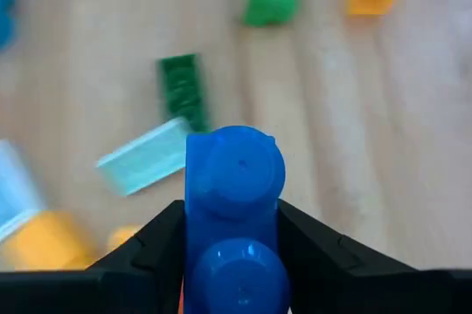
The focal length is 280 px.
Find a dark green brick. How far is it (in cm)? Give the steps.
Position in the image: (177, 68)
Edge pixels: (163, 98), (203, 92)
Size in pixels = sqrt((203 - 163)^2 + (98 - 92)^2) = 40 px
Actual size: about 2.9 cm
Depth = focal length * actual size / size in pixels = 280 * 2.9 / 40 = 20.3 cm
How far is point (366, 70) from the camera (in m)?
0.23
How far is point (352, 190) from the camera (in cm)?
20.6
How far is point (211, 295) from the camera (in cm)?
6.8
